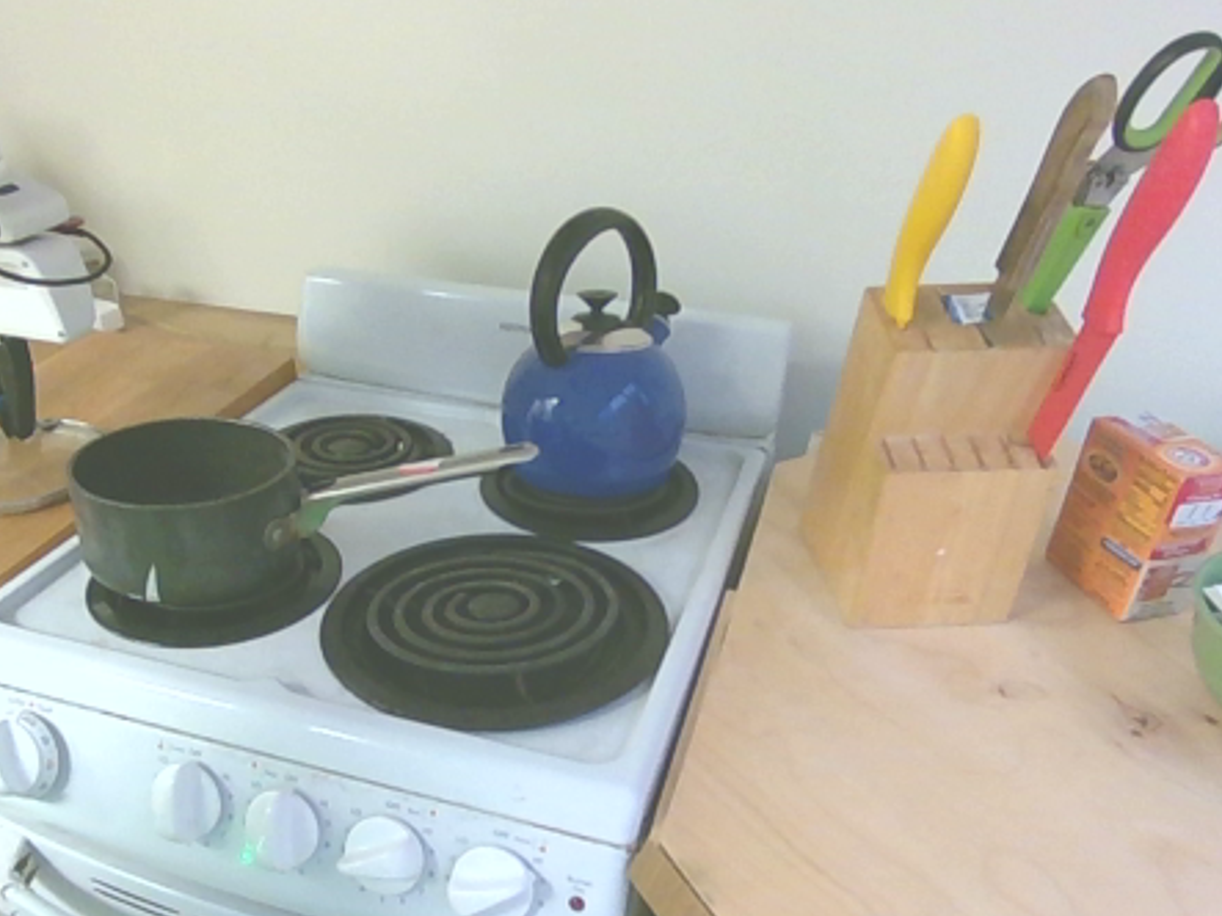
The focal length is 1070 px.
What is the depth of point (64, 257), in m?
0.80
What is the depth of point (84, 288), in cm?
81.4
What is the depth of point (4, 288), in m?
0.81
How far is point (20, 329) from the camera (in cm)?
82.3
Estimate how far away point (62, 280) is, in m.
0.80
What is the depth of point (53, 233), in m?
0.80
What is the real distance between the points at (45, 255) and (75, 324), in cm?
5.3
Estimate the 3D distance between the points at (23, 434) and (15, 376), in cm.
5.3
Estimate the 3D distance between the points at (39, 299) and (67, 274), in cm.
2.7
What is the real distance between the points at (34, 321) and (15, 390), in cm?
8.6
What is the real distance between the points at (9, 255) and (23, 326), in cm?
6.0
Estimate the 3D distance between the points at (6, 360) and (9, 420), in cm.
5.8
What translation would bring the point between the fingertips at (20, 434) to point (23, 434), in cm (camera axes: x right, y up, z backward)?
0.7, -0.2, 1.1
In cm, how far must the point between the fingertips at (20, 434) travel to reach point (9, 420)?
2.1
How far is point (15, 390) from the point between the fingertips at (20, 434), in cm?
4.9
